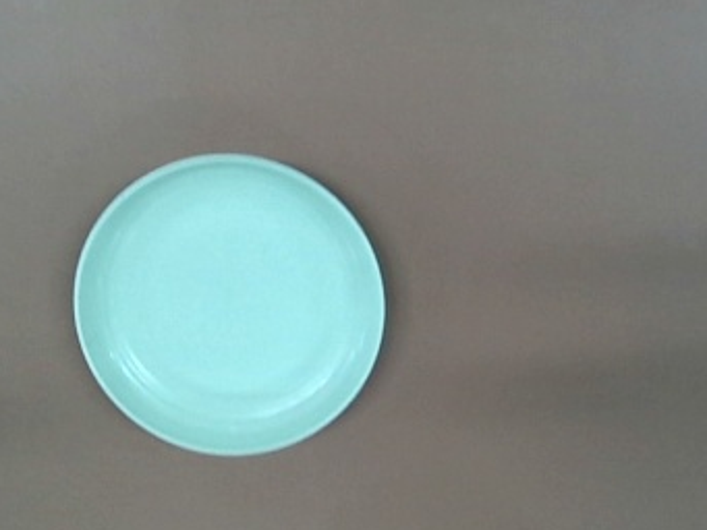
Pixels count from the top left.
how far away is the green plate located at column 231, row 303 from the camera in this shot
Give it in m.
Approximately 0.529 m.

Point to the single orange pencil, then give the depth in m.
I don't see a single orange pencil.

